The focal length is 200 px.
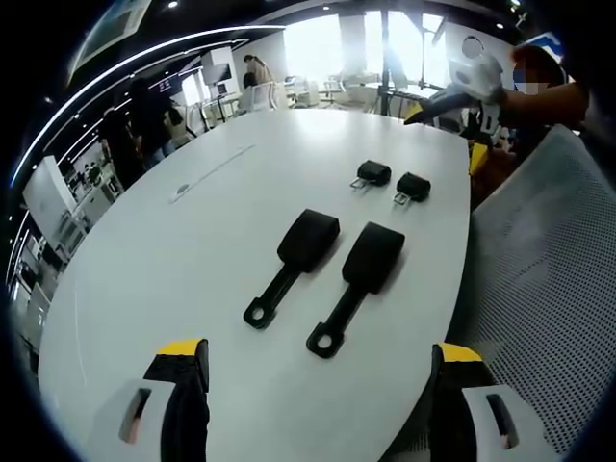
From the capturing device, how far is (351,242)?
0.819 feet

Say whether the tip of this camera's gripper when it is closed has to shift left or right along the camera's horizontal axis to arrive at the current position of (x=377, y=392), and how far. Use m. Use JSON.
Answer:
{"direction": "right", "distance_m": 0.049}

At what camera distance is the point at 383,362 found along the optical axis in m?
0.159

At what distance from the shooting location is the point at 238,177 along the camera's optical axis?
385mm

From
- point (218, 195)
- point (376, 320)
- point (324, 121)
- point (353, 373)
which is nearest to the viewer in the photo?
point (353, 373)

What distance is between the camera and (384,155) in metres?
0.396

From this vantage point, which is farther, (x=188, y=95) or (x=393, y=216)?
(x=188, y=95)

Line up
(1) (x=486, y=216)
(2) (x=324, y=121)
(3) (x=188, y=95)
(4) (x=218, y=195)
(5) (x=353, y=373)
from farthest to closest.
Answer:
1. (3) (x=188, y=95)
2. (2) (x=324, y=121)
3. (4) (x=218, y=195)
4. (1) (x=486, y=216)
5. (5) (x=353, y=373)

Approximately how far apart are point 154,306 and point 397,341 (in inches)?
12.04

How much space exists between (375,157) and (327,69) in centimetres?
414.2

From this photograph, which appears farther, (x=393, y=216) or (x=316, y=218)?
(x=393, y=216)

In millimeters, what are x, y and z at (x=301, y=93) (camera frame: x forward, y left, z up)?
(3226, 332, 2987)

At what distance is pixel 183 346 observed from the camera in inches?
2.93

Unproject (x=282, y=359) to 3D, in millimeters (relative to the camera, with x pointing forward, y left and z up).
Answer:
(168, 34, -108)

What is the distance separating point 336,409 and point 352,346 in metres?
0.064

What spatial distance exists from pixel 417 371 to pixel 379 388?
0.039m

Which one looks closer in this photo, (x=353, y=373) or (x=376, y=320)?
(x=353, y=373)

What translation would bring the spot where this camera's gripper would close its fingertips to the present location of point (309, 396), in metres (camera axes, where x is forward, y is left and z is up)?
(0.029, 0.012, -0.075)

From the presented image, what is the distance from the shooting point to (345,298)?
0.199 m

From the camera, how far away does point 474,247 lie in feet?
0.749

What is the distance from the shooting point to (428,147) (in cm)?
43.2

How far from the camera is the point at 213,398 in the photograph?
0.458ft

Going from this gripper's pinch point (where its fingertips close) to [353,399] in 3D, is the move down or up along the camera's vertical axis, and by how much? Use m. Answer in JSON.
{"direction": "down", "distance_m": 0.077}

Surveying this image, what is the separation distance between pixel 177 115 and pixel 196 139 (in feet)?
4.282

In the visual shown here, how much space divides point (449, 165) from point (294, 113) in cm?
65.5

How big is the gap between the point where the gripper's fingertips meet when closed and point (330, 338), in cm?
6.6

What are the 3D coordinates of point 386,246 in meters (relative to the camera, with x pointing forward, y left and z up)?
(0.201, -0.070, -0.002)
